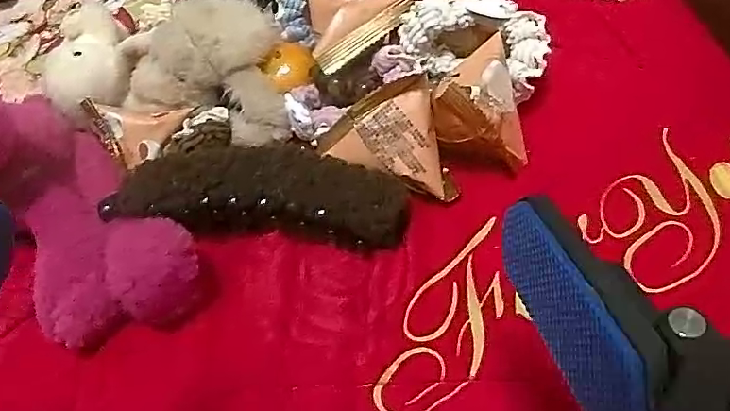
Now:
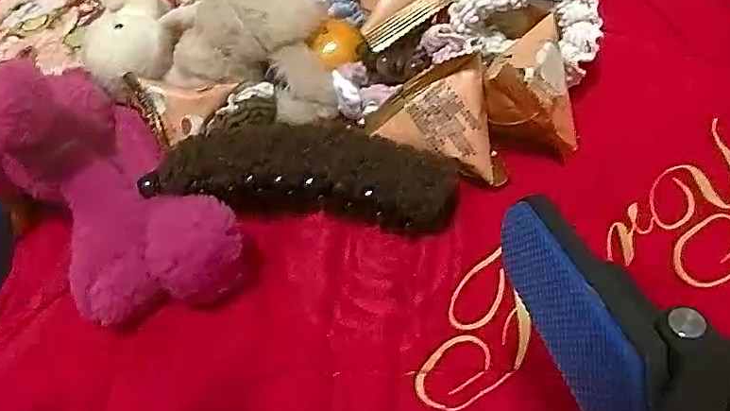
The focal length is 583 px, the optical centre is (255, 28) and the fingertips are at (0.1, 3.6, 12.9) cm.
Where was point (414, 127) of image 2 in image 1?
[364, 146]
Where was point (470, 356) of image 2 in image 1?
[426, 367]
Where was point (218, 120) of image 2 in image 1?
[174, 144]
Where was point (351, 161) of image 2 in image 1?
[304, 181]
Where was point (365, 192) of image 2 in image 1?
[317, 211]
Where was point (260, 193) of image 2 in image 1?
[215, 214]
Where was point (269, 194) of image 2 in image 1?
[224, 215]
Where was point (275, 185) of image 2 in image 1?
[229, 207]
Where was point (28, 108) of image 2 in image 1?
out of view
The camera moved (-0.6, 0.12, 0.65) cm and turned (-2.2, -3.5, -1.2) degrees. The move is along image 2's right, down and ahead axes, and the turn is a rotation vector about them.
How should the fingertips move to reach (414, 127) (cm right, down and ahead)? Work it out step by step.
Match in image 1: (364, 146)
Lens distortion: too large to triangulate
Depth by eye ≈ 21.9 cm
Right of the camera ≈ 6.2 cm
Down from the camera ≈ 3.9 cm
From the fingertips = (right, down, depth) − fingertips = (6.2, 3.9, 21.9) − (0.1, 3.6, 12.9) = (6.1, 0.3, 9.0) cm
Is that point where the fingertips would close? no
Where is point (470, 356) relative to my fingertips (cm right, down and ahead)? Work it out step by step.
Match in image 1: (426, 367)
Lens distortion: too large to triangulate
Depth by eye ≈ 16.0 cm
Right of the camera ≈ 7.1 cm
Down from the camera ≈ 10.8 cm
From the fingertips = (right, down, depth) − fingertips = (7.1, 10.8, 16.0) − (0.1, 3.6, 12.9) = (7.0, 7.2, 3.1) cm
Is that point where the fingertips would close? no
